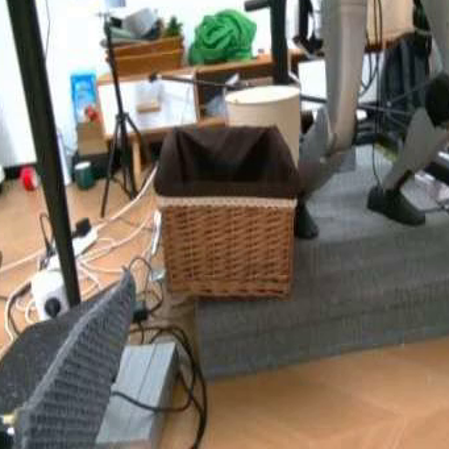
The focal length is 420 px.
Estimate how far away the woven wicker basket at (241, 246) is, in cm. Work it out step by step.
Real span ≈ 28.9 cm
Edges: (163, 244), (291, 248)
Span in pixels = √((291 - 163)² + (248 - 244)²) = 128 px
Depth = focal length · real span / span in pixels = 420 · 28.9 / 128 = 94.8 cm
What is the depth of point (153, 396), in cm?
89.3
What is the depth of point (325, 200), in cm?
144.1
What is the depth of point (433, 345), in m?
1.035
